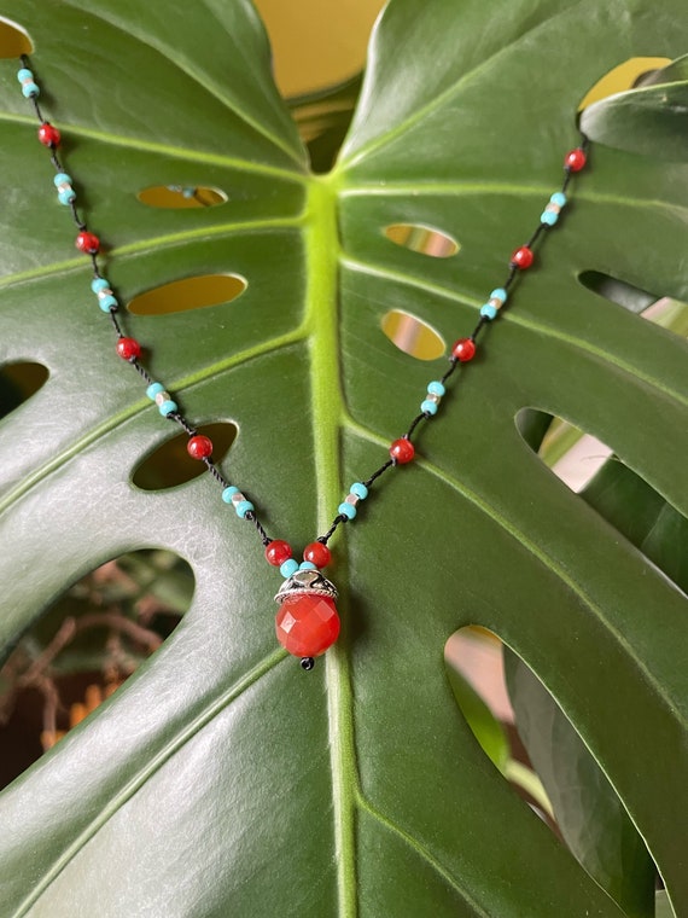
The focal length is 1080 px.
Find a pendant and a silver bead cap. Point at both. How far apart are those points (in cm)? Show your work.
Pendant: at (307, 615), depth ≈ 19.9 cm
Silver bead cap: at (305, 586), depth ≈ 20.4 cm
Offset in the image plane ≈ 0.5 cm
Depth offset = 20.4 - 19.9 = 0.5 cm
Distance = √(offset in the image plane² + depth offset²) = √(0.5² + 0.5²) = 0.7 cm
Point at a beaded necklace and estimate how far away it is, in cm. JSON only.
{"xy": [307, 576], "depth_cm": 20.7}
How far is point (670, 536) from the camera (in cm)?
27.4
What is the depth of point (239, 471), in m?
0.23
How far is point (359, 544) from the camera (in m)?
0.22
